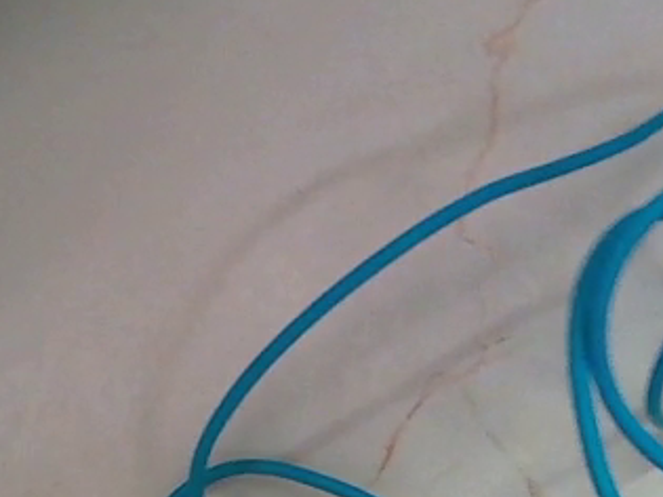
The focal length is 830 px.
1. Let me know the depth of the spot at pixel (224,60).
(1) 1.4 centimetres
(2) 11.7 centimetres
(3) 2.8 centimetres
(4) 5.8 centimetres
2
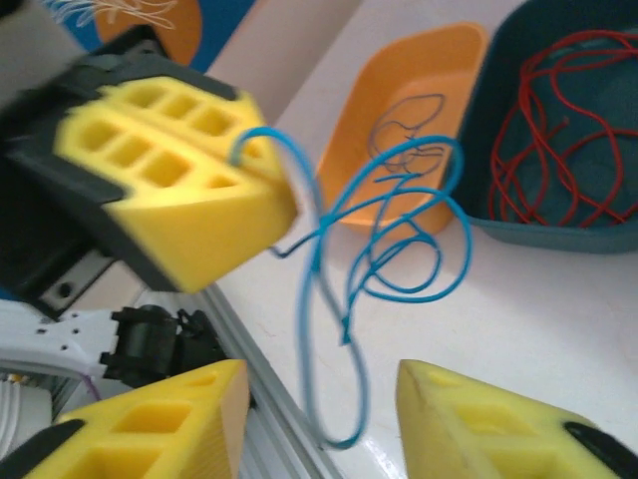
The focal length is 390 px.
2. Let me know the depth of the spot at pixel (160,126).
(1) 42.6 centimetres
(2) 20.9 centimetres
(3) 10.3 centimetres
3
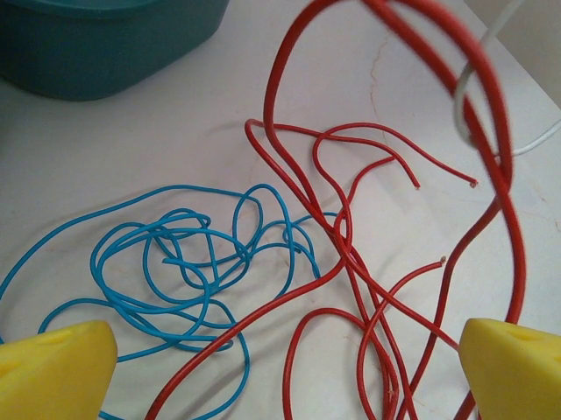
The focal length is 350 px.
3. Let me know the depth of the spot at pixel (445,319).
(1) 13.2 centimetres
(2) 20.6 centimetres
2
